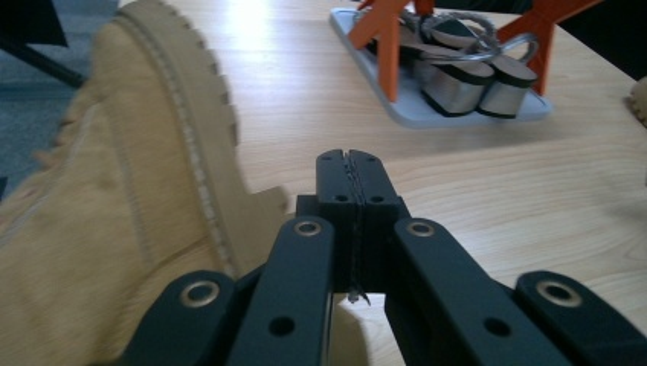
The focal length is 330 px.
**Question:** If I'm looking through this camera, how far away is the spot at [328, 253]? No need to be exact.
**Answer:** roughly 7 centimeters

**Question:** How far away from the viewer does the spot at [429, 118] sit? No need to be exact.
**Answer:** roughly 36 centimeters

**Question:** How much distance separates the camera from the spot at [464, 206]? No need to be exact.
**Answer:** roughly 30 centimeters

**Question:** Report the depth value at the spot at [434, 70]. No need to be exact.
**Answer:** roughly 37 centimeters

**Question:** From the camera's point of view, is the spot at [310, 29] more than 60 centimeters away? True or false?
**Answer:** false

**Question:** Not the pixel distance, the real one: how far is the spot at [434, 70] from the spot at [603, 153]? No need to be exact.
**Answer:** roughly 24 centimeters

